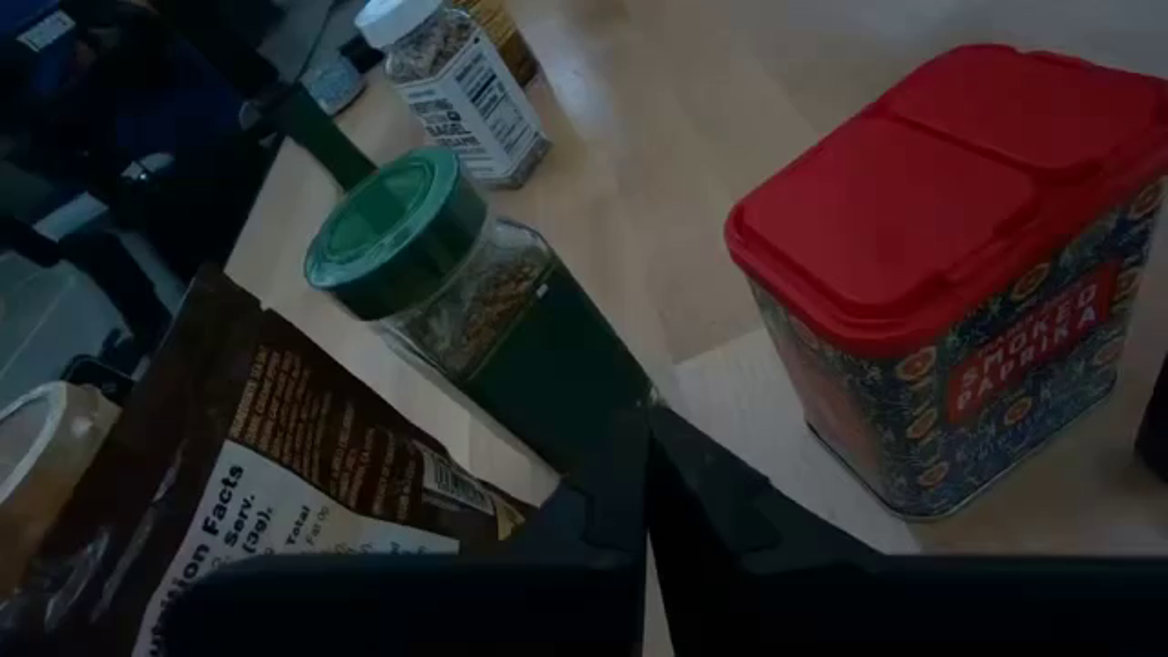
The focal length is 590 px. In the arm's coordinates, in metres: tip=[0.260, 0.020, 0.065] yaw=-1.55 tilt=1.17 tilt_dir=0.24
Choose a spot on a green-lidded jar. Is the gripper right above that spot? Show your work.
Green-lidded jar: at (444, 272)
Going straight down, the gripper lands at: (753, 566)
Error right in the picture ≈ -0.034 m
Error up in the picture ≈ 0.036 m
Picture right, in the arm's axes = (cos(yaw), sin(yaw)) = (cos(-1.55), sin(-1.55)) = (0.021, -1.000)
Picture up, in the arm's axes = (-sin(yaw), cos(yaw)) = (1.000, 0.021)
Move = error right × picture right + error up × picture up = -0.034 × (0.021, -1.000) + 0.036 × (1.000, 0.021) = (0.035, 0.035) m
Target = tip + move = (0.260, 0.020) + (0.035, 0.035) = (0.295, 0.055) m
Length of the move = √(0.035² + 0.035²) = 0.049 m
Lined up (within 0.02 m)? 0.049 ≥ 0.02, so no
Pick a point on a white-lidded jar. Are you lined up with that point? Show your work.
White-lidded jar: at (451, 79)
Going straight down, the gripper lands at: (753, 566)
Error right in the picture ≈ -0.085 m
Error up in the picture ≈ 0.224 m
Picture right, in the arm's axes = (cos(yaw), sin(yaw)) = (cos(-1.55), sin(-1.55)) = (0.021, -1.000)
Picture up, in the arm's axes = (-sin(yaw), cos(yaw)) = (1.000, 0.021)
Move = error right × picture right + error up × picture up = -0.085 × (0.021, -1.000) + 0.224 × (1.000, 0.021) = (0.222, 0.090) m
Target = tip + move = (0.260, 0.020) + (0.222, 0.090) = (0.482, 0.110) m
Length of the move = √(0.222² + 0.090²) = 0.240 m
Lined up (within 0.02 m)? 0.240 ≥ 0.02, so no
